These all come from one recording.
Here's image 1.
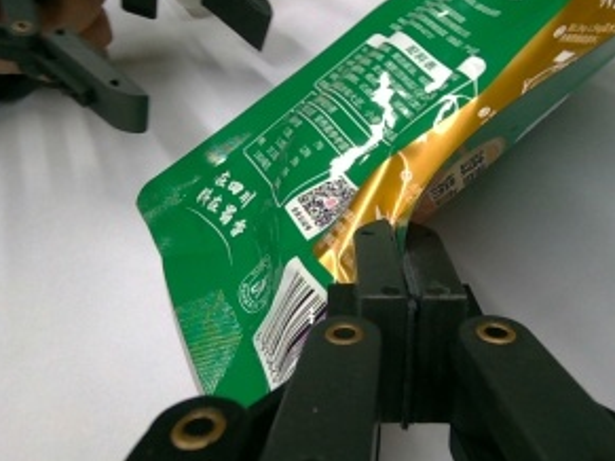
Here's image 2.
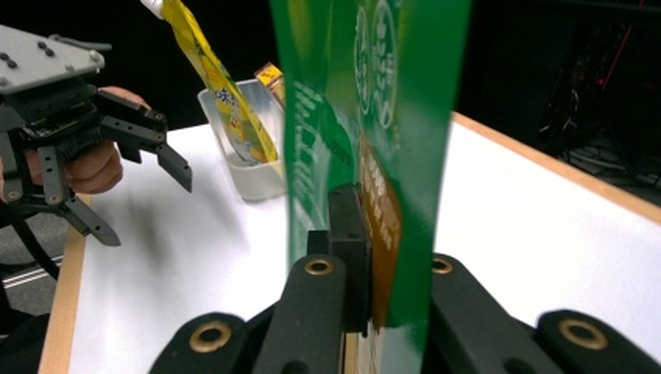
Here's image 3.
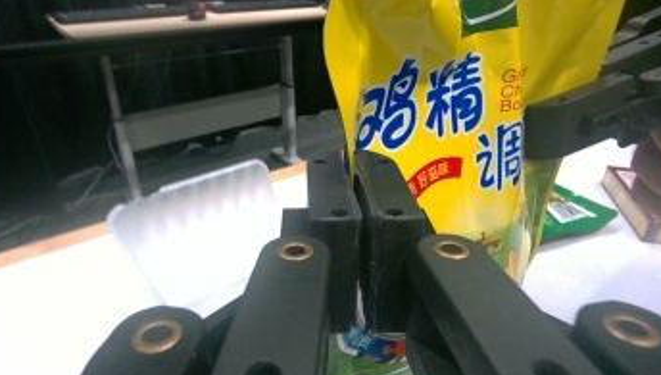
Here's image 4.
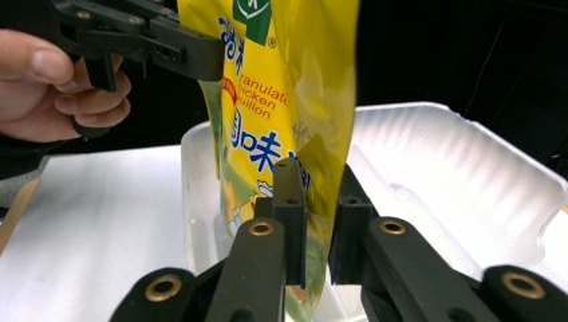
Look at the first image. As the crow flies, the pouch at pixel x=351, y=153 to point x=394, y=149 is 1.6 cm.
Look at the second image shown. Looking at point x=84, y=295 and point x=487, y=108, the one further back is point x=487, y=108.
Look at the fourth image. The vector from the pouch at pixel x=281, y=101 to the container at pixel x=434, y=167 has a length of 23.3 cm.
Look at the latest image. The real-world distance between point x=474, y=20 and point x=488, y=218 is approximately 111.0 cm.
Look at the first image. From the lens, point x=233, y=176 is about 18.0 cm away.
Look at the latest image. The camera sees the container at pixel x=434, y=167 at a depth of 28.4 cm.
